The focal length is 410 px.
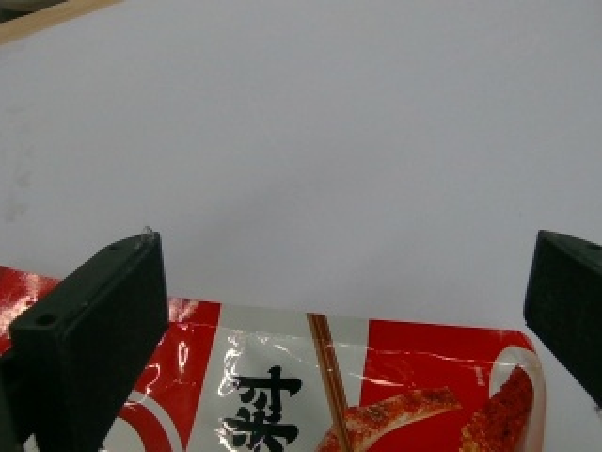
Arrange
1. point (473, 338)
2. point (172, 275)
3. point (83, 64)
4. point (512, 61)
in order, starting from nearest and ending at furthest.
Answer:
1. point (473, 338)
2. point (172, 275)
3. point (512, 61)
4. point (83, 64)

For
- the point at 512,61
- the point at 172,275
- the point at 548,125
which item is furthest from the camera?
the point at 512,61

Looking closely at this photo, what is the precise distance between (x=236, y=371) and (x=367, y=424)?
50 millimetres

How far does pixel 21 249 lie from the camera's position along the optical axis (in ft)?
0.65

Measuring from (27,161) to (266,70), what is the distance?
15.3 cm

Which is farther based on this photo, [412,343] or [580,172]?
[580,172]

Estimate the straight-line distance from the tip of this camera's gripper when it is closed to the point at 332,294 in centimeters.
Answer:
6.1

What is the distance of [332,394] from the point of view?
0.13 metres

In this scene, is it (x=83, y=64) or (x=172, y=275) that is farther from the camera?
(x=83, y=64)

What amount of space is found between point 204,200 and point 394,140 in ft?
0.35

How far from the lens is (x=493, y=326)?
0.16 metres

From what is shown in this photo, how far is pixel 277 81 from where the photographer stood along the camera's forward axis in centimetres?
25.8

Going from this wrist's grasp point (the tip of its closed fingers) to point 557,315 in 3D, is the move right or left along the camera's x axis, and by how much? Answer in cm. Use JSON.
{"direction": "right", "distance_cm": 4.6}

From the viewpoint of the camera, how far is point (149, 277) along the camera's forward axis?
8.3 centimetres

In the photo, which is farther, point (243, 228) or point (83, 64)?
point (83, 64)

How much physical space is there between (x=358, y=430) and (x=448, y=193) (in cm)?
12.0

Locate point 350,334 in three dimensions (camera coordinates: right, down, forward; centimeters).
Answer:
(1.8, 3.9, 14.7)

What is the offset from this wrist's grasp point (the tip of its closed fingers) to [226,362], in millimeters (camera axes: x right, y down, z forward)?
(-37, 43, 36)

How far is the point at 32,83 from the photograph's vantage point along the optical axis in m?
0.28

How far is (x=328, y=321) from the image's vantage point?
152mm

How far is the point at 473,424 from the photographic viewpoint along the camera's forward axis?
0.12 m

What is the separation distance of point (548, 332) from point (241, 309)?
0.346 ft

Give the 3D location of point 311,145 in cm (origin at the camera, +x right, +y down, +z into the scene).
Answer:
(0.6, -4.4, 22.3)

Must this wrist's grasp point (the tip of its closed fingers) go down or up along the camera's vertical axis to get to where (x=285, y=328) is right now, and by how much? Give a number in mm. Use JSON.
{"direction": "down", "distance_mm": 31}

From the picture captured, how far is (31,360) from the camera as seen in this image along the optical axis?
5.8 cm

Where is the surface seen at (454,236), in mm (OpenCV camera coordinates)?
(69, 5, 183)

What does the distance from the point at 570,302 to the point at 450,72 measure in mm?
203
